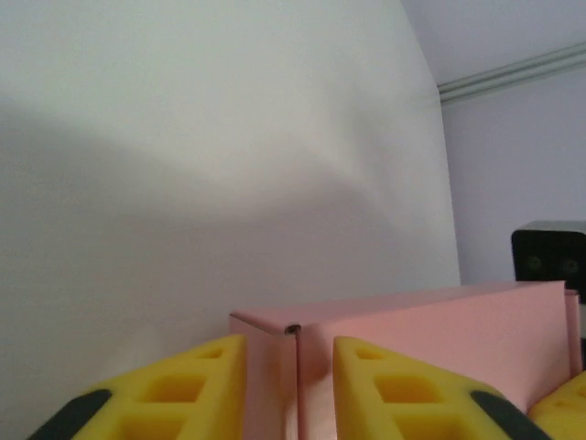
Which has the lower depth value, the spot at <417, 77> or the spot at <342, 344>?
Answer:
the spot at <342, 344>
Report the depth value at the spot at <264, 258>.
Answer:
162 mm
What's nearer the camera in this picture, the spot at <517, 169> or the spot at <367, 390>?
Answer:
the spot at <367, 390>
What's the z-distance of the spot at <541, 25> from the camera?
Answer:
617 mm
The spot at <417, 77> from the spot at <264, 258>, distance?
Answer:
519 mm
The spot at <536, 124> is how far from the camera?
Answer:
707 mm
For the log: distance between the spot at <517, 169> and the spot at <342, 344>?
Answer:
775 mm
